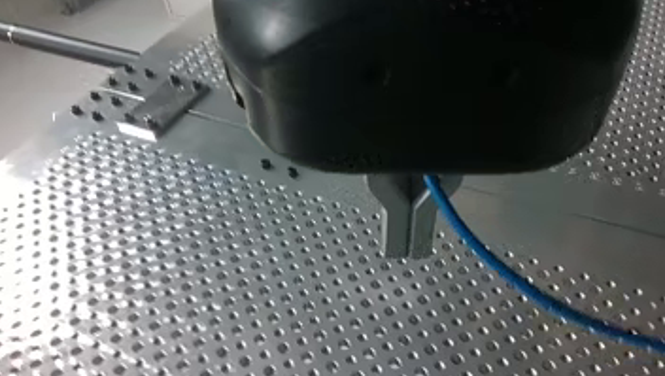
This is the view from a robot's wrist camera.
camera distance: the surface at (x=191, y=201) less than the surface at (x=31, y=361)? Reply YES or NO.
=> NO.
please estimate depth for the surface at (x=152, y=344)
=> 0.430 m.
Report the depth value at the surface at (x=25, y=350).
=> 0.434 m.
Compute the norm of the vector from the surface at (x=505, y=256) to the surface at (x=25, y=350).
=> 0.377 m.
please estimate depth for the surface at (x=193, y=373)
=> 0.409 m.
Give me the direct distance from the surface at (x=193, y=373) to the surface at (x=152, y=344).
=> 0.043 m.
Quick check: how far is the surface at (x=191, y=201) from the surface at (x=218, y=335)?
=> 0.153 m.
